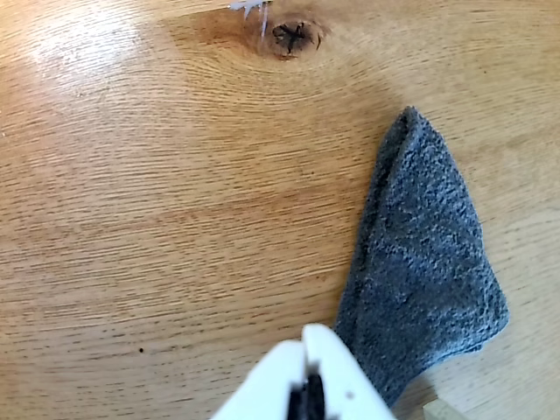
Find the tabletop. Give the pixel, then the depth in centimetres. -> (157,192), 11.5 cm
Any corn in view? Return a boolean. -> False
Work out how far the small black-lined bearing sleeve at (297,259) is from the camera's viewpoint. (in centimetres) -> Not in frame
